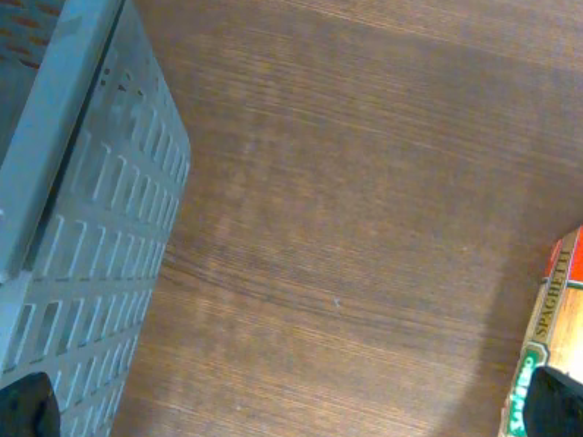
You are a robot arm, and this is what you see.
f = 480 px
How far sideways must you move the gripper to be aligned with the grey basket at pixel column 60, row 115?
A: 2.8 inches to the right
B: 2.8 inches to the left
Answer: B
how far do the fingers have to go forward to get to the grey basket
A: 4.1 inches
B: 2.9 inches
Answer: B
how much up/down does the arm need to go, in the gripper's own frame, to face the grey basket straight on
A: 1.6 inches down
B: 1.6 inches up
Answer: B
